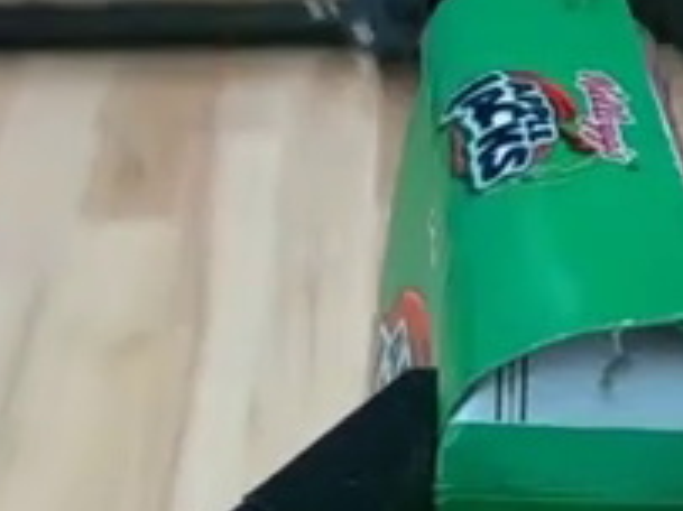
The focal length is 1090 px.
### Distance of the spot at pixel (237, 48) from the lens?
0.57 m

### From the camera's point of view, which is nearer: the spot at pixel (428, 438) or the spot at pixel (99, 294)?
the spot at pixel (428, 438)

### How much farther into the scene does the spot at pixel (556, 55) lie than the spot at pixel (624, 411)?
0.03 m

